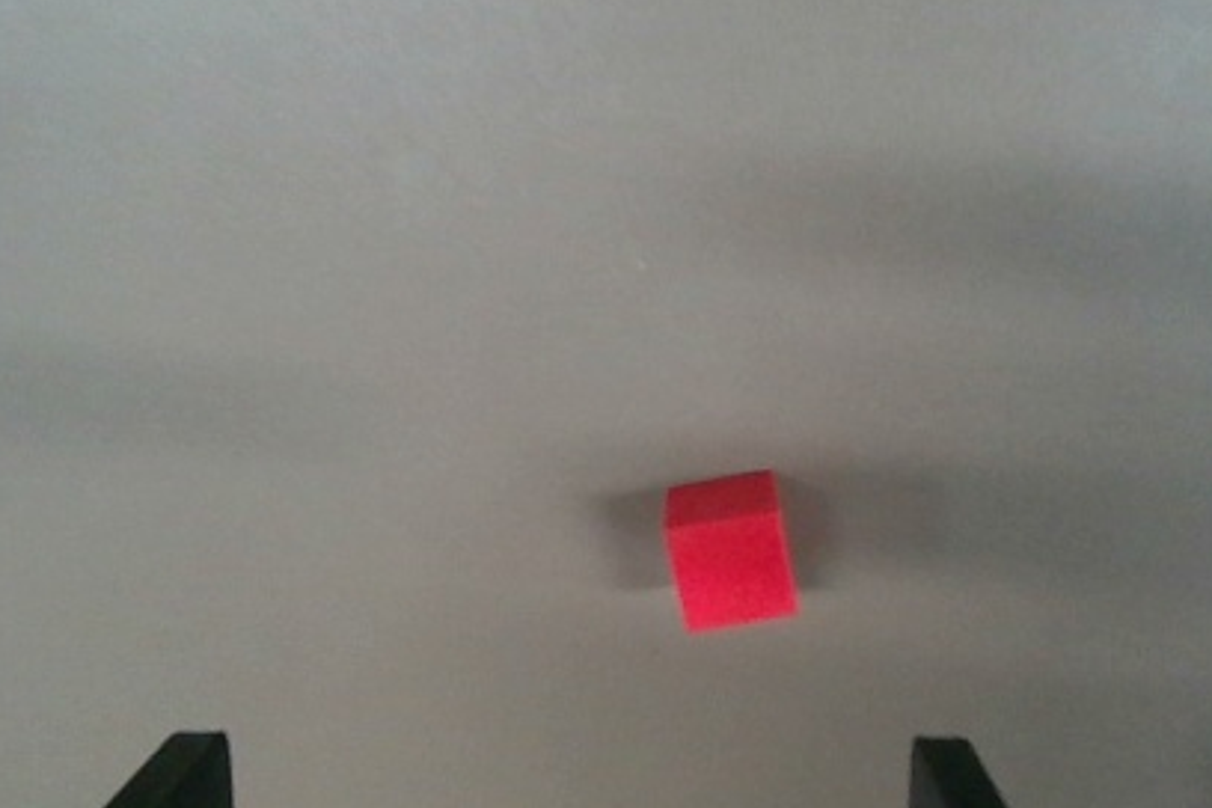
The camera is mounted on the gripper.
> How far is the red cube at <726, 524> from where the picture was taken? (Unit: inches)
13.3 inches
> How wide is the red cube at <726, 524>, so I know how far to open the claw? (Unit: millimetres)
33 millimetres
